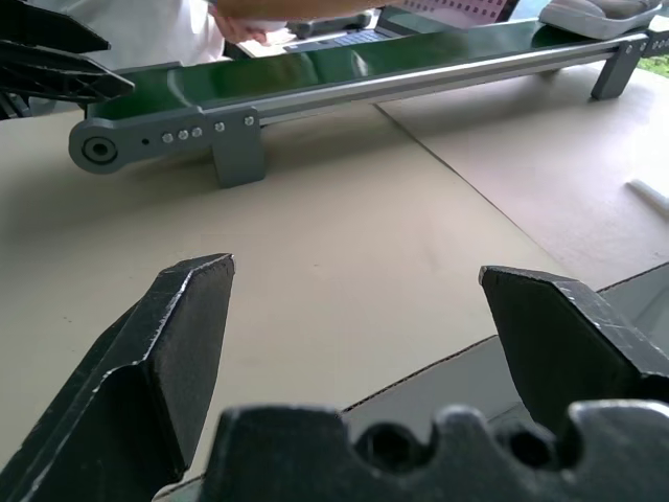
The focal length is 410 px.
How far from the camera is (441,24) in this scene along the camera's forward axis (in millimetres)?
663

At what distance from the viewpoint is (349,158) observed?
0.376m

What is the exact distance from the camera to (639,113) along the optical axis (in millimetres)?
438

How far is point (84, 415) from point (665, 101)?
0.607m

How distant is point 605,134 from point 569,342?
0.427 m

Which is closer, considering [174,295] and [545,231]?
[174,295]

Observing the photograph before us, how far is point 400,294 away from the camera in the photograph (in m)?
0.248

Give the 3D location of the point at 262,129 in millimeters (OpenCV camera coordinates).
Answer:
(-66, -122, 417)

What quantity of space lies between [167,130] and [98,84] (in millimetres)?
49

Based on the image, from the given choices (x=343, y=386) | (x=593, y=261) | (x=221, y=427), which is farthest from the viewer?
(x=593, y=261)

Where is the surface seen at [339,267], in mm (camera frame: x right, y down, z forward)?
(7, 11, 268)

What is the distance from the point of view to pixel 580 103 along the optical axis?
455 mm

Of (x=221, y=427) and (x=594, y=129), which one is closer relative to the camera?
(x=221, y=427)

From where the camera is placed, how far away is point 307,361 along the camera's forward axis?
213 millimetres

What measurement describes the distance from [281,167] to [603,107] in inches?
14.34

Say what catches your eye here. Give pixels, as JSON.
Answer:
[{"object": "shoe", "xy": [591, 14]}]

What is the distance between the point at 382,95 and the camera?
323 mm

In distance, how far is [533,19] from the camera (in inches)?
16.87
